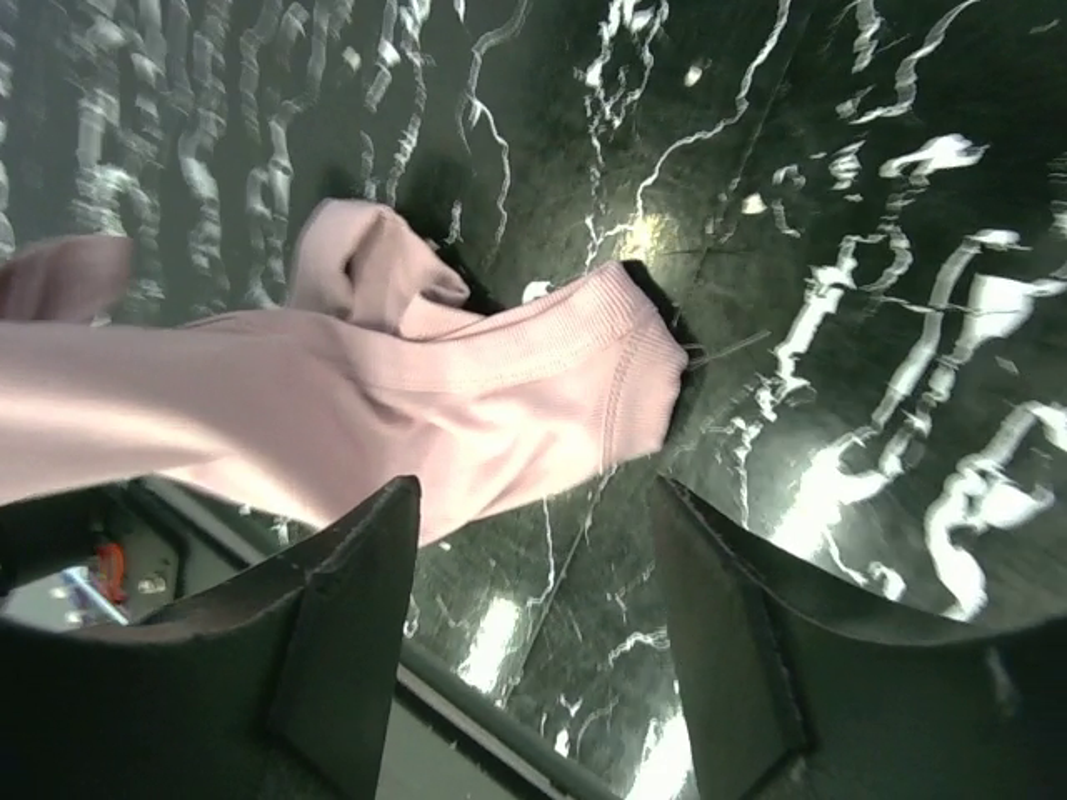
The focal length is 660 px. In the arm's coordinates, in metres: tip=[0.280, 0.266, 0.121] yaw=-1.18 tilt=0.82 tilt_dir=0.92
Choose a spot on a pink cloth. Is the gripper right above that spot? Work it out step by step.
Pink cloth: pixel (287, 409)
Spot straight below the gripper: (667, 415)
Gap right in the picture ≈ -0.125 m
Gap up in the picture ≈ 0.003 m
Picture right, in the arm's axes = (cos(yaw), sin(yaw)) = (cos(-1.18), sin(-1.18)) = (0.381, -0.925)
Picture up, in the arm's axes = (-sin(yaw), cos(yaw)) = (0.925, 0.381)
Move = gap right × picture right + gap up × picture up = -0.125 × (0.381, -0.925) + 0.003 × (0.925, 0.381) = (-0.045, 0.117) m
Goal = tip + move = (0.280, 0.266) + (-0.045, 0.117) = (0.235, 0.383) m
Length of the move = √((-0.045)² + 0.117²) = 0.125 m
Lined up (within 0.02 m)? 0.125 ≥ 0.02, so no
